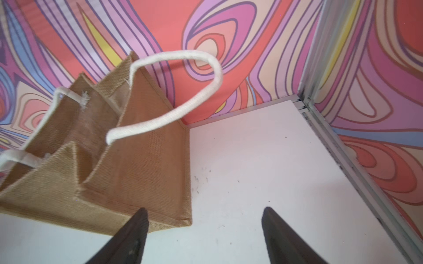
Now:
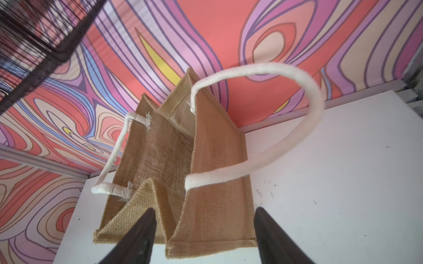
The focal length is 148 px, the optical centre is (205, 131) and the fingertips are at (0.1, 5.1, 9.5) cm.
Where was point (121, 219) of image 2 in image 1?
[28, 184]
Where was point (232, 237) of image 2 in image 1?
[163, 211]
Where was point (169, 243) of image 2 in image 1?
[80, 186]
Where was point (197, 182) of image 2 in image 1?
[118, 133]
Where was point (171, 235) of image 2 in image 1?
[83, 180]
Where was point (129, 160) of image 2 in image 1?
[52, 133]
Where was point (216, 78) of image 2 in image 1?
[153, 58]
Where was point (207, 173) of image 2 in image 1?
[129, 126]
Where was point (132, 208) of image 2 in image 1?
[46, 173]
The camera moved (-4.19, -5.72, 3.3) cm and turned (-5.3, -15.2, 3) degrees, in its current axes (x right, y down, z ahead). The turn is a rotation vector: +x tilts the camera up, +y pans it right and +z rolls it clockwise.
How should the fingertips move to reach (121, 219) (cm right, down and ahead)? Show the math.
Same point in image 1: (28, 184)
Lens distortion: small
With the camera's turn undone = (28, 184) rotated by (5.3, 15.2, -3) degrees = (106, 166)
Parallax in y = 166 − 219 = -53 px
Pixels from centre = 166 − 131 = 35 px
Depth = (focal length × move down − pixels from centre × move ahead) ÷ parallax = (148 × (-5.72) − 35 × 3.3) ÷ (-53) = (-846.56 − 115.5) ÷ (-53) = -962.06 ÷ (-53) = 18.2 cm
Right of the camera ≈ -10.3 cm
Down from the camera ≈ 10.0 cm
From the fingertips = (right, down, depth) − fingertips = (-10.3, 10.0, 18.2) − (0.1, 5.1, 9.5) = (-10.4, 4.9, 8.7) cm
Between the fingers? no
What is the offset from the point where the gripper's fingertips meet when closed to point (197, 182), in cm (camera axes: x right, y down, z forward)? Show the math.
Same point in image 1: (118, 133)
Lens distortion: small
With the camera's turn undone = (118, 133) rotated by (5.3, 15.2, -3) degrees = (164, 123)
Parallax in y = 123 − 182 = -59 px
Pixels from centre = 123 − 131 = -8 px
Depth = (focal length × move down − pixels from centre × move ahead) ÷ parallax = (148 × (-5.72) − (-8) × 3.3) ÷ (-59) = (-846.56 − (-26.4)) ÷ (-59) = -820.16 ÷ (-59) = 13.9 cm
Right of the camera ≈ -0.7 cm
Down from the camera ≈ 4.4 cm
From the fingertips = (right, down, depth) − fingertips = (-0.7, 4.4, 13.9) − (0.1, 5.1, 9.5) = (-0.8, -0.7, 4.4) cm
Between the fingers? no
